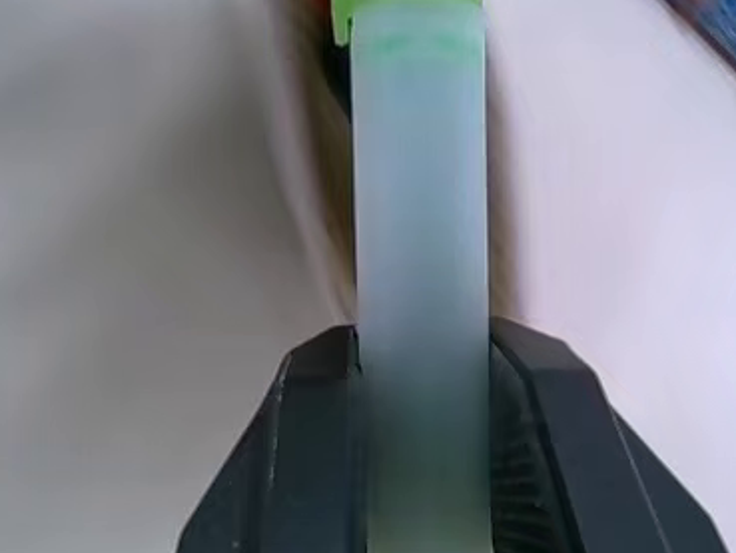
In this image, the depth of the marker located at (421,204) is roughly 0.09 m.
Out of point (601,510) and point (389,450), closest to the camera is point (601,510).
The distance between the lens and point (449,406) is 0.09 m.
The distance from the camera to point (495,332) is 0.09 m.
